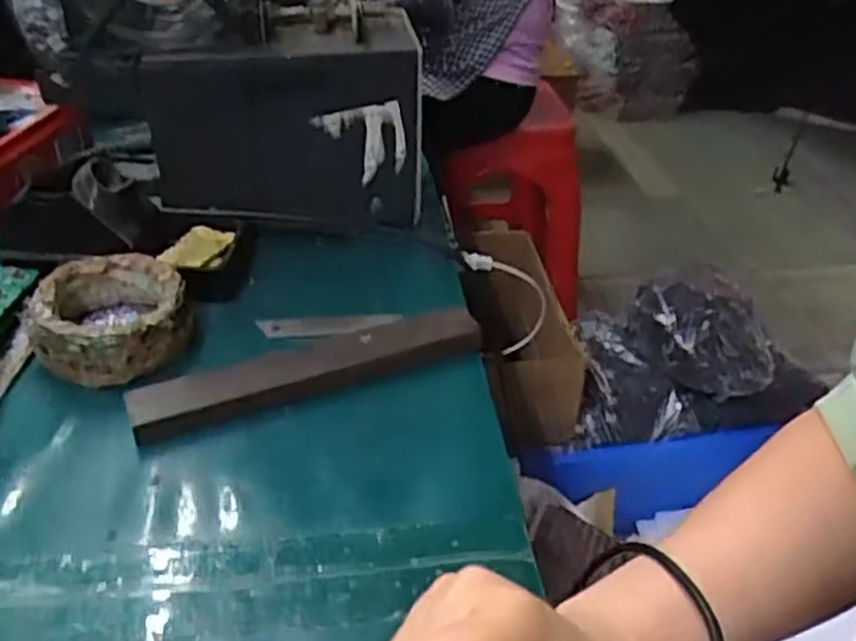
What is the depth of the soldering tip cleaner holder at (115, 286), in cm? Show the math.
Endpoints: (26, 320), (194, 320)
Actual size ≈ 10.2 cm
Size in the image = 194 - 26 = 168 px
Focal length ≈ 800 px
Depth = focal length · actual size / size in the image = 800 · 10.2 / 168 = 48.6 cm
